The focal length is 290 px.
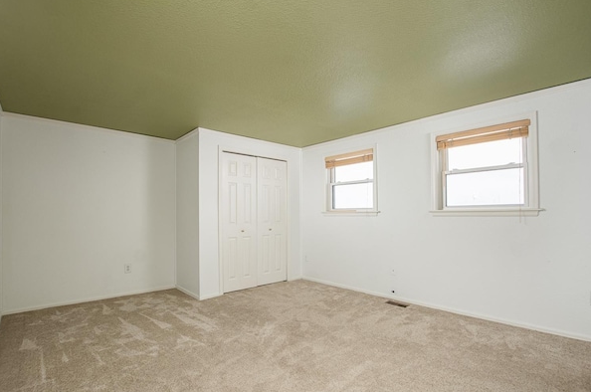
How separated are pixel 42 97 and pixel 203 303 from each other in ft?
9.50

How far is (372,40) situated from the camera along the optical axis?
2.07 meters

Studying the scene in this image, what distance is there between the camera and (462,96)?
3.03m

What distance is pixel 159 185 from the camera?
4.67 meters

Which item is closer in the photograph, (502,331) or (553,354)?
(553,354)

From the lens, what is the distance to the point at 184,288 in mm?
4451

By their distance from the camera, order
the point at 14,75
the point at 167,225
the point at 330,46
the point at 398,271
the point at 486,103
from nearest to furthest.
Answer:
the point at 330,46 → the point at 14,75 → the point at 486,103 → the point at 398,271 → the point at 167,225

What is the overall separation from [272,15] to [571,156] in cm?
297

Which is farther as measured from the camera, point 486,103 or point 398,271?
point 398,271

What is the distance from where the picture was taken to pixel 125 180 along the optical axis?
4.37m

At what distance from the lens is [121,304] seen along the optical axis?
3783mm

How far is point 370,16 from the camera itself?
182 centimetres

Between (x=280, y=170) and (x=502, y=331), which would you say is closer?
(x=502, y=331)

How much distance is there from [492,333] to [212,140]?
3998mm

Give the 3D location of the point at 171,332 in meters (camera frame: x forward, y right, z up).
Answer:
(2.89, -1.22, -1.35)

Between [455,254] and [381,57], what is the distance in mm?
2406

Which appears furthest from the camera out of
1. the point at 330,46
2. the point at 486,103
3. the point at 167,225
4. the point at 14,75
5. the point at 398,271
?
the point at 167,225

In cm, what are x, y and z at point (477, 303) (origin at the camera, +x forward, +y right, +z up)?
(322, 201, -120)

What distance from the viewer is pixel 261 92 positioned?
294 centimetres

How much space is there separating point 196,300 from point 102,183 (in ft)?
6.96

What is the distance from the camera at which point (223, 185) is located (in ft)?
14.3

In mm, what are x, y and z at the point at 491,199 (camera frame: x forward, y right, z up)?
(3233, 2168, -39)

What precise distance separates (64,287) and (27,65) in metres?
2.79
